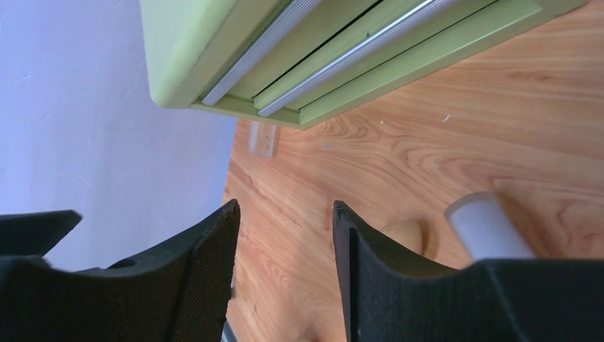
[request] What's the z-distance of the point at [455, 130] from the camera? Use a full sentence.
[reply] The z-distance from the camera to the point at [455, 130] is 22.5 cm.
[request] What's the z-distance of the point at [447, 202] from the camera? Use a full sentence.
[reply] The z-distance from the camera to the point at [447, 202] is 22.6 cm.
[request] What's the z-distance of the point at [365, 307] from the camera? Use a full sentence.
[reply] The z-distance from the camera to the point at [365, 307] is 7.8 cm.
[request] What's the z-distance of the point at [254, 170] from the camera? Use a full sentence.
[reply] The z-distance from the camera to the point at [254, 170] is 50.2 cm.
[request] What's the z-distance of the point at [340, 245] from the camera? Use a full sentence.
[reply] The z-distance from the camera to the point at [340, 245] is 11.8 cm.
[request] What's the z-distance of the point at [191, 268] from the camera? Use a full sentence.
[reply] The z-distance from the camera to the point at [191, 268] is 7.9 cm.
